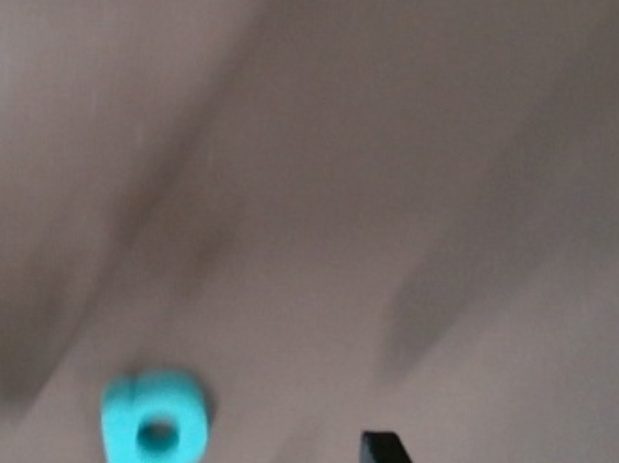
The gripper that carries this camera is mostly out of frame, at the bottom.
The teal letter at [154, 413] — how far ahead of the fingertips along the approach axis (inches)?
roughly 0.4 inches
